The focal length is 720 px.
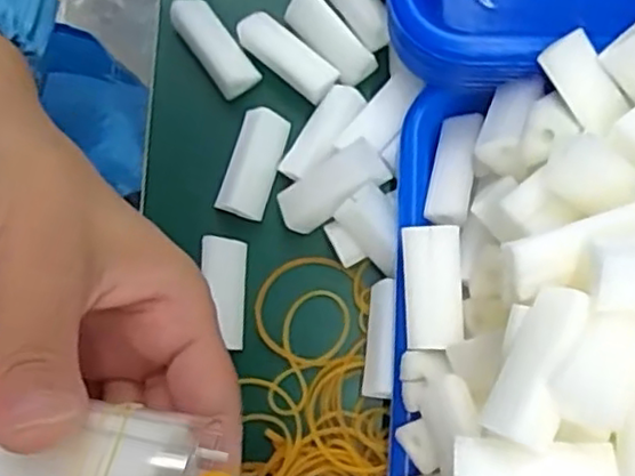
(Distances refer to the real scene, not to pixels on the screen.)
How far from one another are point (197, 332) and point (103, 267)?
0.110 ft

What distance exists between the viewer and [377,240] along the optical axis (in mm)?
283

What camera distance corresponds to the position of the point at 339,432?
28.6cm

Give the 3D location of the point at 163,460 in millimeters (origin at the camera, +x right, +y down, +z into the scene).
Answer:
(-40, 58, 188)

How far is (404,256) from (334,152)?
6.0cm

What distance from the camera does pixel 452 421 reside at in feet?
0.79

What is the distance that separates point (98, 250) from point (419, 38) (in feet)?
0.45

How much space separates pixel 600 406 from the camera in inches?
7.10

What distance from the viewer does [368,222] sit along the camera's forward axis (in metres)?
0.28

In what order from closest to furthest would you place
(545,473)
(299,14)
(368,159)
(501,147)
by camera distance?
1. (545,473)
2. (501,147)
3. (368,159)
4. (299,14)

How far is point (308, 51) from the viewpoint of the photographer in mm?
321

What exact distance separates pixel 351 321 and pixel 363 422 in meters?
0.04

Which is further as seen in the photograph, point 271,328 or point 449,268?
point 271,328

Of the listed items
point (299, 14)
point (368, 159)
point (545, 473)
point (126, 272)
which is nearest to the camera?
point (545, 473)

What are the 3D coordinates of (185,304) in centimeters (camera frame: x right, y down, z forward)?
(-4.0, 2.0, 22.3)

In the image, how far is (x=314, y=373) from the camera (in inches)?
11.72

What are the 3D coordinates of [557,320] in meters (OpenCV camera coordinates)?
(0.067, 0.023, 0.199)

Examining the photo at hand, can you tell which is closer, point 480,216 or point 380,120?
point 480,216

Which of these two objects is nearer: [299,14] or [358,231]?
[358,231]

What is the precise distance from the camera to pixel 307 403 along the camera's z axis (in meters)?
0.29

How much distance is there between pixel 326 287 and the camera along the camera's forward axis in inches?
12.01

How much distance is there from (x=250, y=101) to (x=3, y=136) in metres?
0.13

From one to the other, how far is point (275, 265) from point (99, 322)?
0.306 feet
